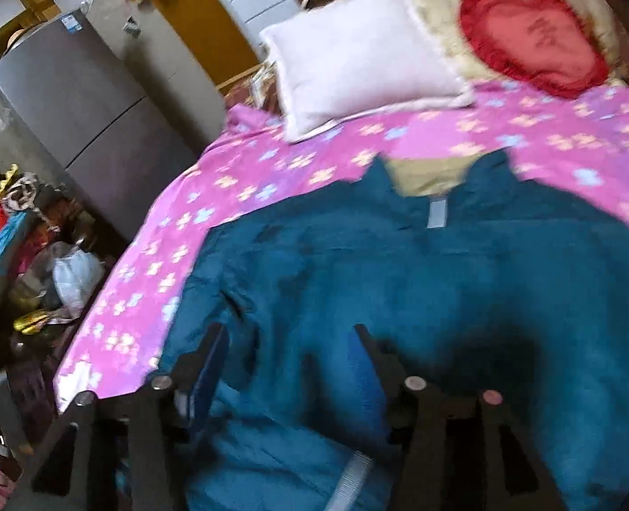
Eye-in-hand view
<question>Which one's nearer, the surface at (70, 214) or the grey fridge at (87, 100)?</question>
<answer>The grey fridge at (87, 100).</answer>
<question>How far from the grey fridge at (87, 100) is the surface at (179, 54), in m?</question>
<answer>0.538 metres.</answer>
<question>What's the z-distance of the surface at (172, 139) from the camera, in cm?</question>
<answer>113.3 centimetres.</answer>
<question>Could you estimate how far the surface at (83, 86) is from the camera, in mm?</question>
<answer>684 millimetres.</answer>
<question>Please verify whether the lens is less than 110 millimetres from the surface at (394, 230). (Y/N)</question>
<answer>N.</answer>
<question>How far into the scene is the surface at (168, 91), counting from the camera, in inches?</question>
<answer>48.8 inches.</answer>
